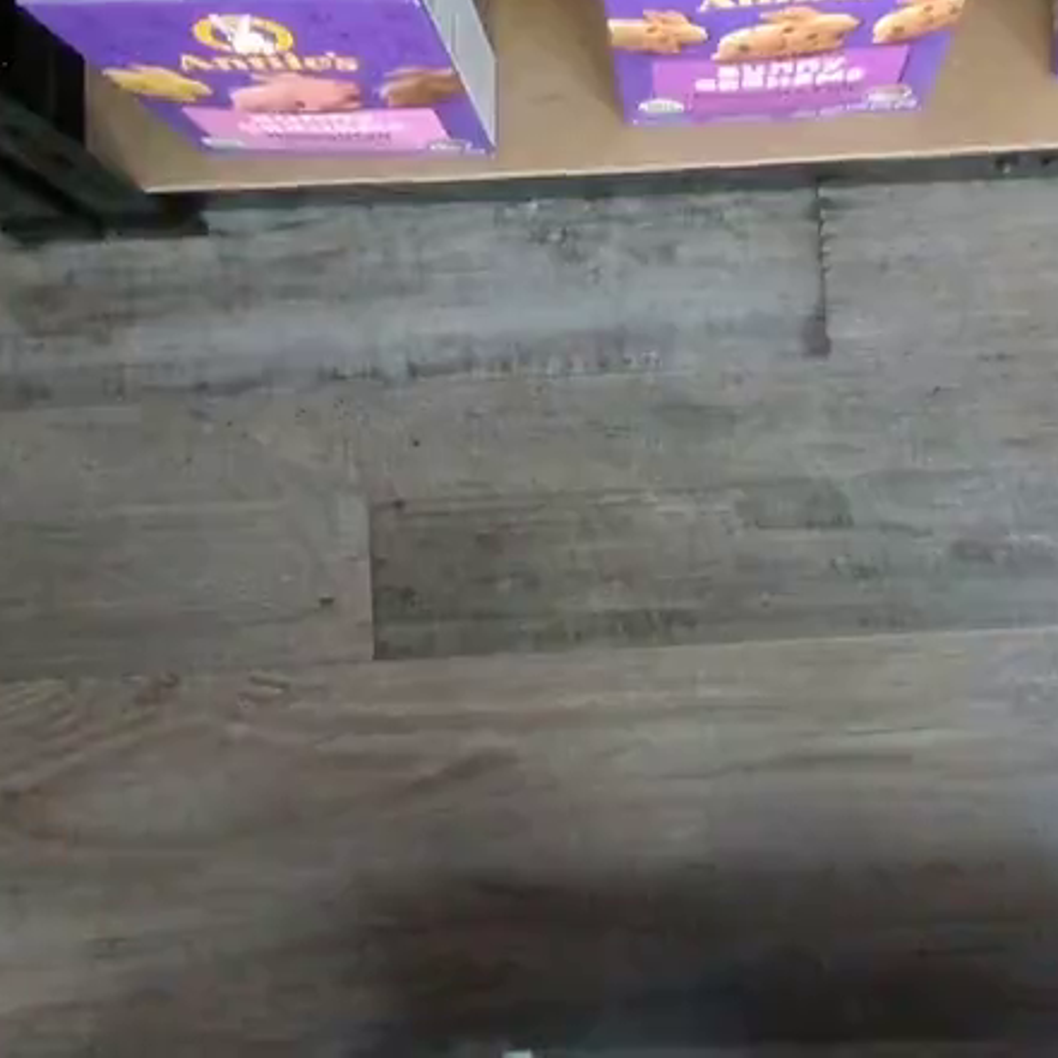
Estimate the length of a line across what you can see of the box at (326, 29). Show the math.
Real span ~ 17.0 cm
Opposite edges: (51, 29), (483, 29)
Apparent span = 483 - 51 = 432 px
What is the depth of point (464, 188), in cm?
75.5
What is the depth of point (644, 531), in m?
0.736
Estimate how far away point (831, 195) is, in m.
0.745
